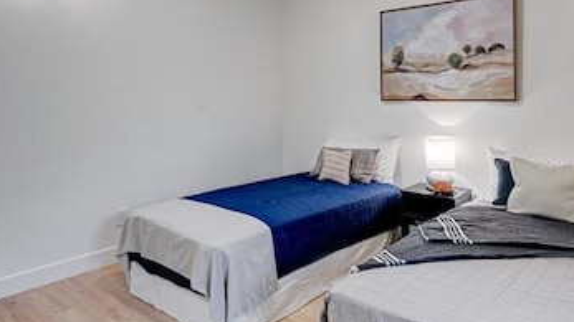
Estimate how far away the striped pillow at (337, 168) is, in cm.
359.0
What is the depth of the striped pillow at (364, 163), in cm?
354.1
